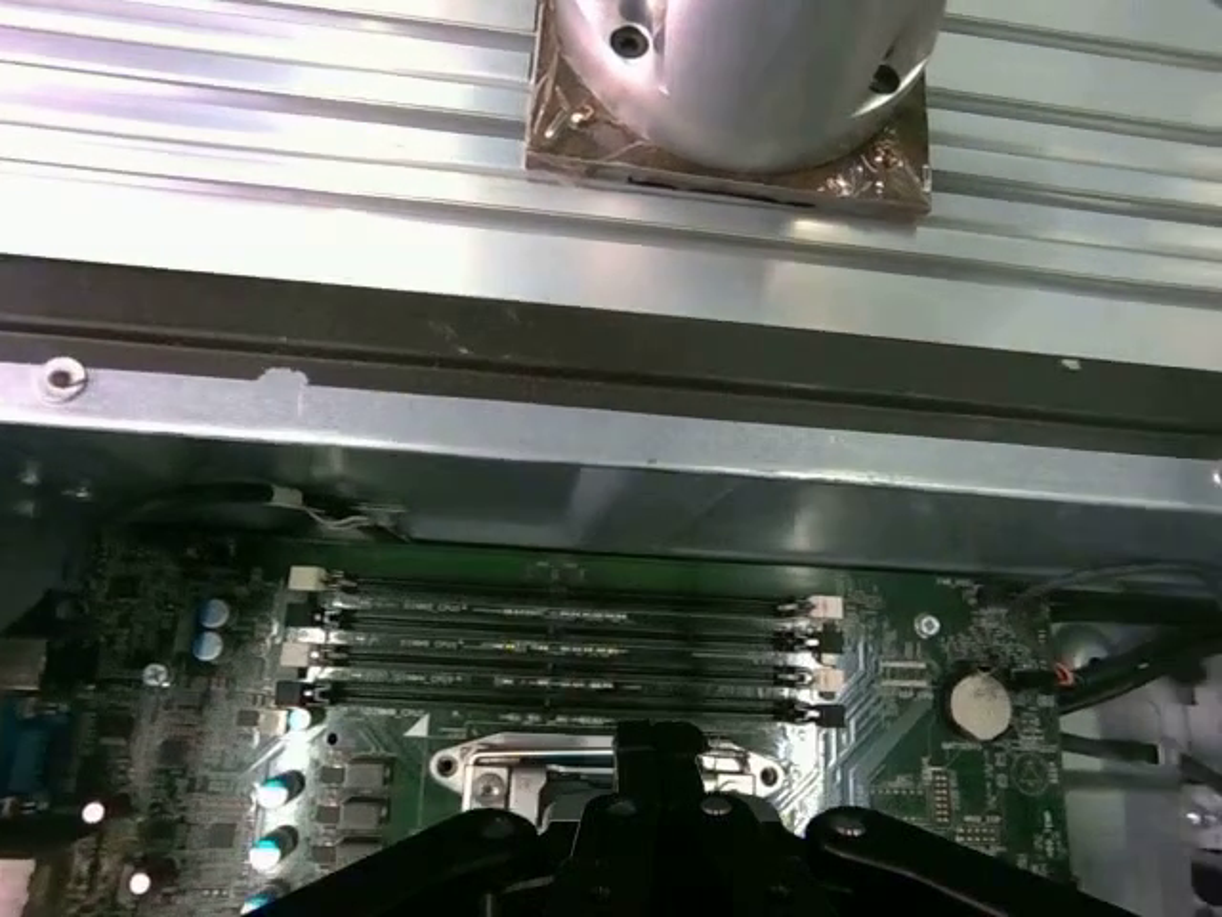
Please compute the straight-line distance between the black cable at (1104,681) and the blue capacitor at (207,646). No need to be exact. Somewhere around 11 inches.
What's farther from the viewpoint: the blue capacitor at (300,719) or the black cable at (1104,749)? The black cable is further.
